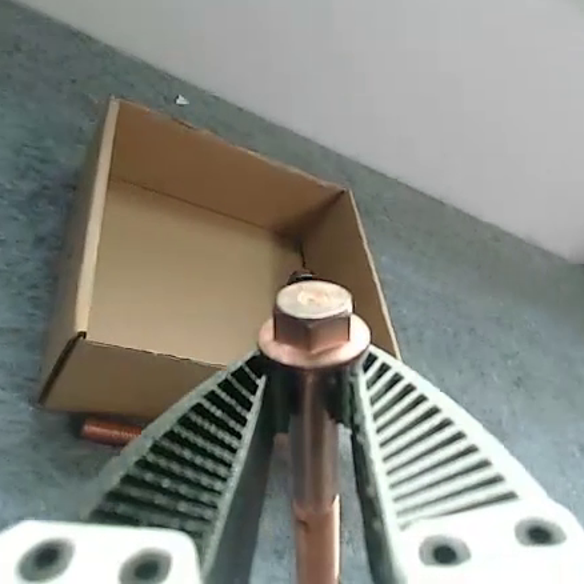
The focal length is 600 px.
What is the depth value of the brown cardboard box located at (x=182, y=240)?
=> 33.7 centimeters
